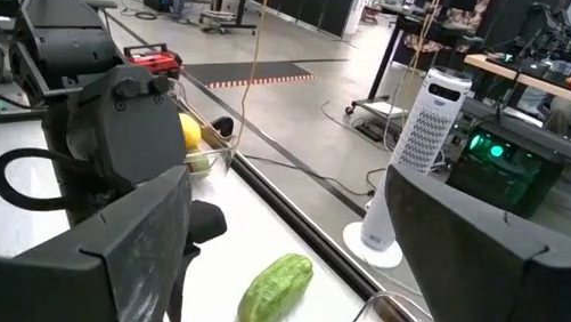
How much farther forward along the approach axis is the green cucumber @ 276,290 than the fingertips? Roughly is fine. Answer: 0.22 meters
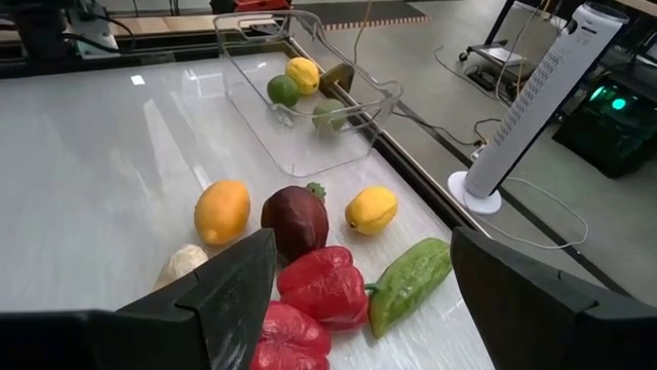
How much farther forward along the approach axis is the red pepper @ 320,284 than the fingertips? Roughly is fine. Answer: 0.14 meters
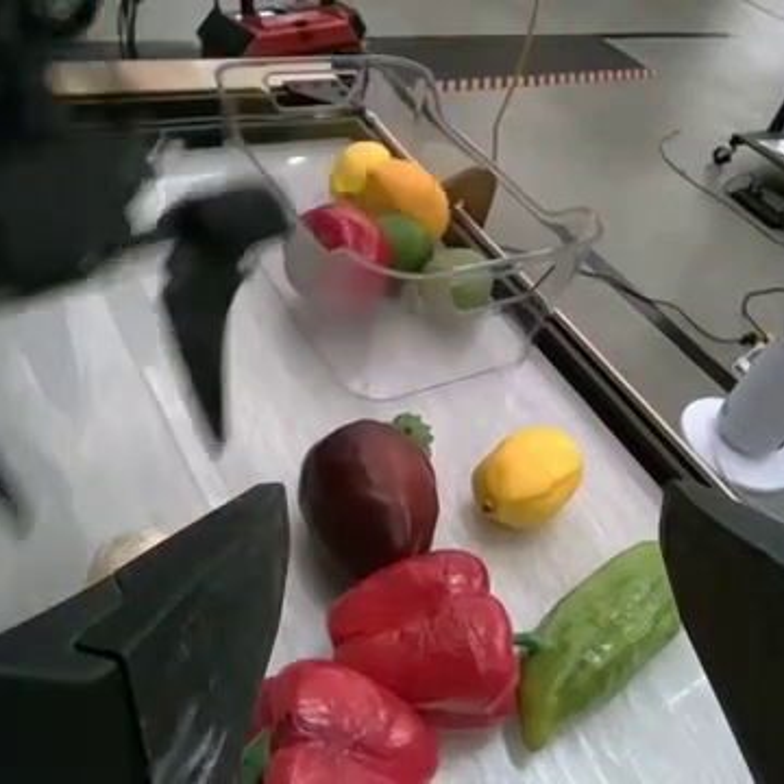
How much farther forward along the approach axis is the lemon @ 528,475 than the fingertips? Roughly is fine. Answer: 0.24 meters
